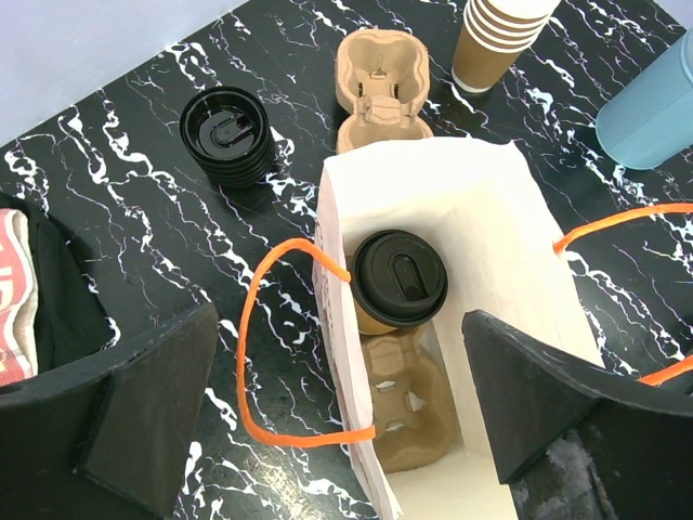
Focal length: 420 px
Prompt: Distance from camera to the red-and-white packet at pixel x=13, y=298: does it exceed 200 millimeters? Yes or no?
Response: yes

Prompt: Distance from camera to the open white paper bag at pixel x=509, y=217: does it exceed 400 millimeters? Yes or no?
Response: no

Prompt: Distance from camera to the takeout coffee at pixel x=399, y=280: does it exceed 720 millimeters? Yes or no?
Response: no

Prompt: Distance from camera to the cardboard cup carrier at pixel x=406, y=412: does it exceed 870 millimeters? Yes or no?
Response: no

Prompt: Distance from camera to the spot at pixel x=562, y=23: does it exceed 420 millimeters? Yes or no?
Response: yes

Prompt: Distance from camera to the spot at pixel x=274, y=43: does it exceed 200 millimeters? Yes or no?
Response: yes

